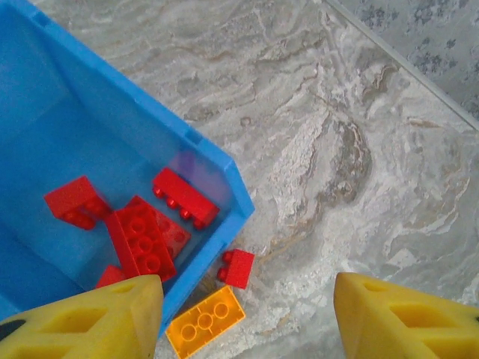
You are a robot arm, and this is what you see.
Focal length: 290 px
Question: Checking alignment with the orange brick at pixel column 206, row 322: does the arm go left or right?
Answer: From what I can see, left.

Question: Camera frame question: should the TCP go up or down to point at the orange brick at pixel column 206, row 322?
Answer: Down in the wrist-cam view.

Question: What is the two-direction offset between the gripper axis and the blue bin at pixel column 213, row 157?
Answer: You'd go 2.2cm left and 0.0cm up.

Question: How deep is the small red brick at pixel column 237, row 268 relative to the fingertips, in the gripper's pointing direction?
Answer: Approximately 13.0cm.

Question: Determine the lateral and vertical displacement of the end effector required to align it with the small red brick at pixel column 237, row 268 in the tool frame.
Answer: Move the gripper 0.8cm left and 10.9cm down.

